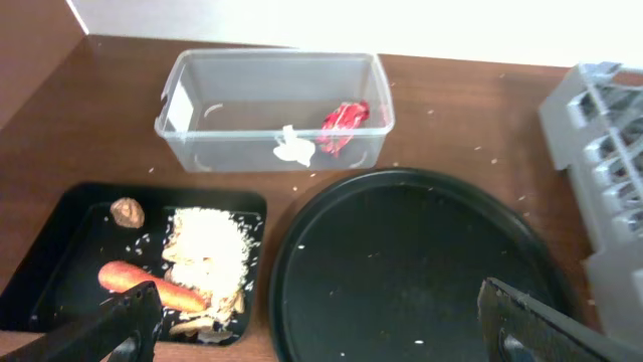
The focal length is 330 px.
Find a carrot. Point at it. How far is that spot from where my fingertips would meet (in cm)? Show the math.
Where the fingertips would meet: at (319, 297), depth ≈ 9.5 cm
Carrot: at (122, 276), depth ≈ 36.5 cm
Ahead = object depth - fingertip depth = 36.5 - 9.5 = 27.0 cm
Right of the fingertips ≈ -22.5 cm
Down from the fingertips ≈ 7.3 cm
Total distance = sqrt(ahead^2 + right^2 + down^2) = sqrt(27.0^2 + (-22.5)^2 + 7.3^2) = 35.9 cm
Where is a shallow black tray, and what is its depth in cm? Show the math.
Pixel: (400, 237)
Opposite edges: (275, 265), (551, 264)
Span in pixels = sqrt((551 - 275)^2 + (265 - 264)^2) = 276 px
Real span ≈ 34.9 cm
Distance = focal length * real span / span in pixels = 330 * 34.9 / 276 = 41.7 cm
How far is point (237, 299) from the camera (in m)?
0.39
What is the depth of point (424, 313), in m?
0.39
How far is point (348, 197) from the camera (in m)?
0.47
